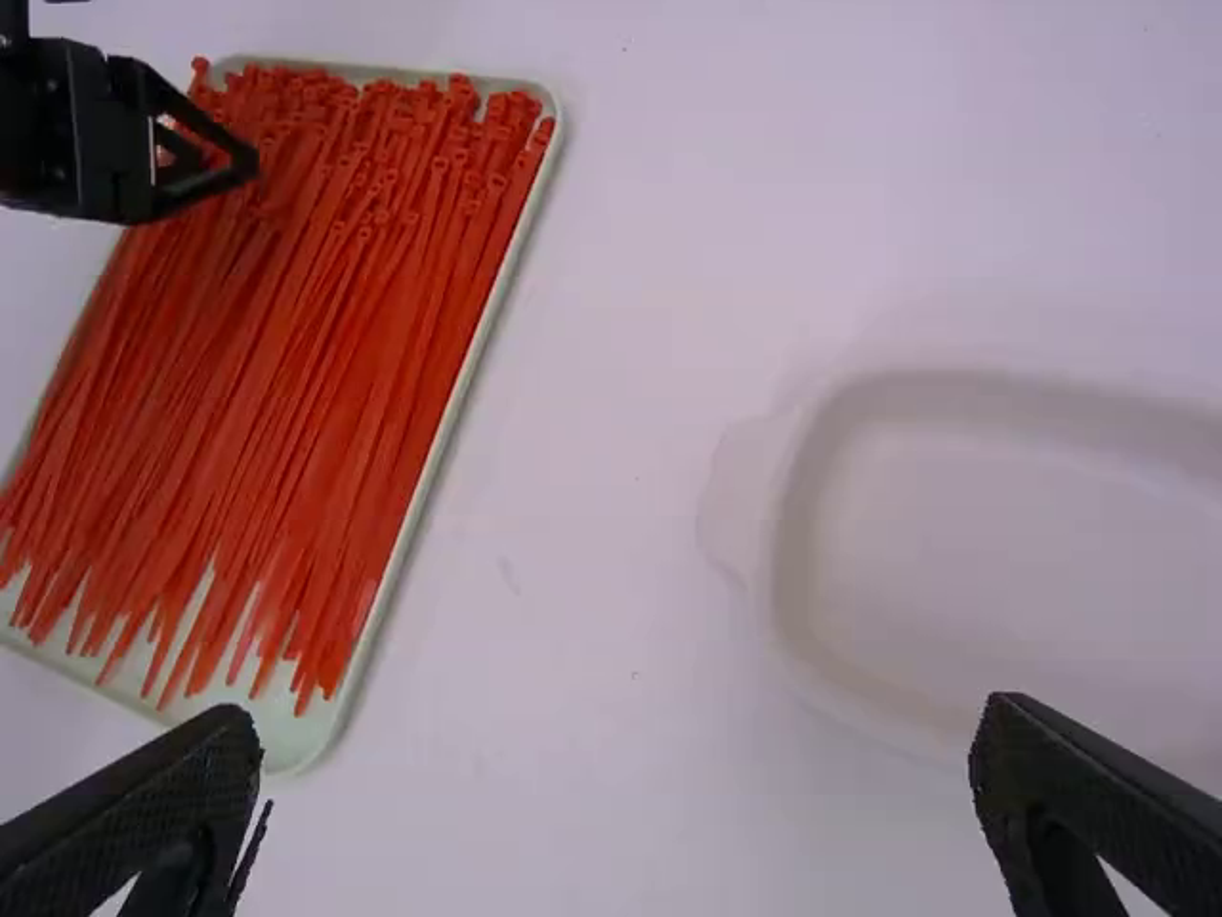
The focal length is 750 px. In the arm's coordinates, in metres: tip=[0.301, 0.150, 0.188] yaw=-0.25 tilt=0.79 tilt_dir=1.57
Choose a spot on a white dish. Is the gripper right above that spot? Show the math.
White dish: pixel (991, 554)
Spot straight below the gripper: (760, 713)
Gap right in the picture ≈ 0.094 m
Gap up in the picture ≈ 0.059 m
Picture right, in the arm's axes = (cos(yaw), sin(yaw)) = (cos(-0.25), sin(-0.25)) = (0.969, -0.247)
Picture up, in the arm's axes = (-sin(yaw), cos(yaw)) = (0.247, 0.969)
Move = gap right · picture right + gap up · picture up = 0.094 · (0.969, -0.247) + 0.059 · (0.247, 0.969) = (0.106, 0.034) m
Target = tip + move = (0.301, 0.150) + (0.106, 0.034) = (0.407, 0.184) m
Length of the move = √(0.106² + 0.034²) = 0.111 m
Lined up (within 0.02 m)? 0.111 ≥ 0.02, so no
